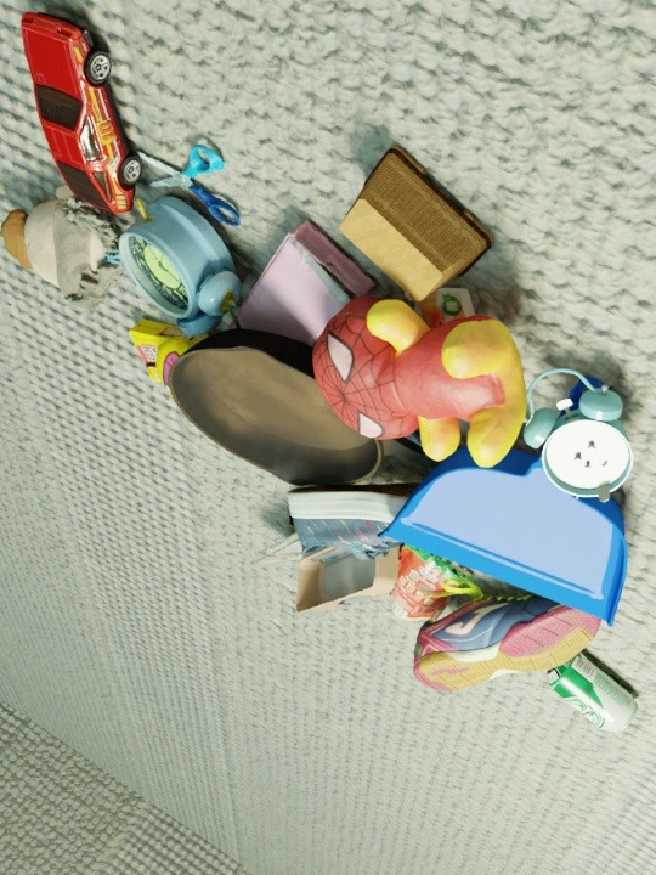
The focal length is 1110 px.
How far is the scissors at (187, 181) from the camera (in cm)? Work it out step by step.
Opposite edges: (136, 210), (238, 210)
Actual span across the view ≈ 9.7 cm
Span in pixels = 238 - 136 = 102 px
Depth = focal length × actual span / span in pixels = 1110 × 9.7 / 102 = 105.6 cm
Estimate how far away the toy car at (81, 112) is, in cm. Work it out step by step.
Opposite edges: (54, 16), (114, 214)
Actual span across the view ≈ 19.2 cm
Span in pixels = √((114 - 54)² + (214 - 16)²) = 207 px
Depth = focal length × actual span / span in pixels = 1110 × 19.2 / 207 = 103.0 cm
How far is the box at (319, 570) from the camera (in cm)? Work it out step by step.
Opposite edges: (257, 562), (394, 580)
Actual span across the view ≈ 16.7 cm
Span in pixels = √((394 - 257)² + (580 - 562)²) = 138 px
Depth = focal length × actual span / span in pixels = 1110 × 16.7 / 138 = 134.3 cm
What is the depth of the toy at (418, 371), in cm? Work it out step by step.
Opposite edges: (314, 378), (524, 378)
Actual span across the view ≈ 17.8 cm
Span in pixels = 524 - 314 = 210 px
Depth = focal length × actual span / span in pixels = 1110 × 17.8 / 210 = 94.1 cm
